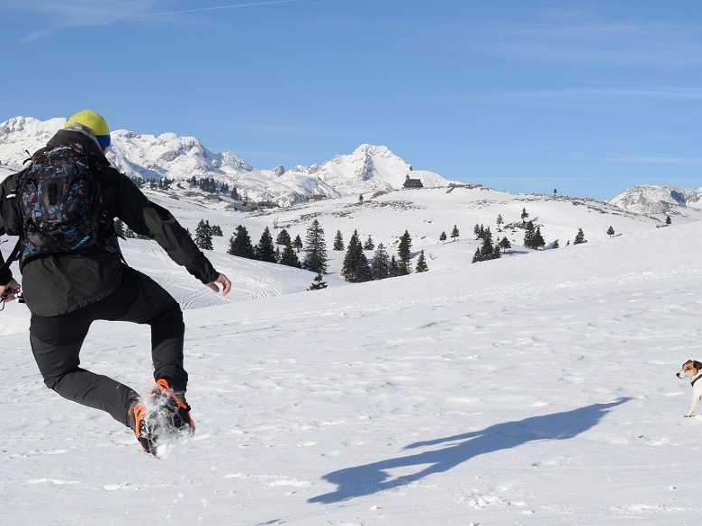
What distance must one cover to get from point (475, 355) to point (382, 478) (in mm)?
5447

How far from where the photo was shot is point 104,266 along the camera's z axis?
15.7 ft

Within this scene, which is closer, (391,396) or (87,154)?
(87,154)

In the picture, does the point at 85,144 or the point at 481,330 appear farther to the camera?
the point at 481,330

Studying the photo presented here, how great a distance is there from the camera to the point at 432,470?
5.78m

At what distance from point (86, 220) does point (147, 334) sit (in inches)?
466

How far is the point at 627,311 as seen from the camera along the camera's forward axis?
13.8m

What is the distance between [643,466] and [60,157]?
4405mm

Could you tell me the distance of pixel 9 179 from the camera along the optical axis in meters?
4.82

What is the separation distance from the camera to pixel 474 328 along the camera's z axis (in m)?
13.2

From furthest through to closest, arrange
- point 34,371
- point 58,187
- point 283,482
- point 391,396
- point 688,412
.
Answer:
point 34,371, point 391,396, point 688,412, point 283,482, point 58,187

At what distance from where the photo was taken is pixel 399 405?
8364 mm

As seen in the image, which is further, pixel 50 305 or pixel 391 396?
pixel 391 396

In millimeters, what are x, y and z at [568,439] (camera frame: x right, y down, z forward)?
(1823, 1480, 6599)

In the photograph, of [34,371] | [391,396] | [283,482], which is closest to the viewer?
[283,482]

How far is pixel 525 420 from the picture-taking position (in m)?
7.43

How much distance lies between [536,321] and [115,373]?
22.6ft

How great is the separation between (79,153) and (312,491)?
8.71ft

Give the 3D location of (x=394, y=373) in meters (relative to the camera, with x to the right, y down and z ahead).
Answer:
(0.55, 1.40, 10.02)

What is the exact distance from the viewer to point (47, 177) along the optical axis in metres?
4.69

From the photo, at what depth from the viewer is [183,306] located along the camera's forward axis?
42.0 meters

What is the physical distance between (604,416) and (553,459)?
165 cm

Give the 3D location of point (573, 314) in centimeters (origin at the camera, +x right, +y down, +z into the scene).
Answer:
(397, 92, 1410)
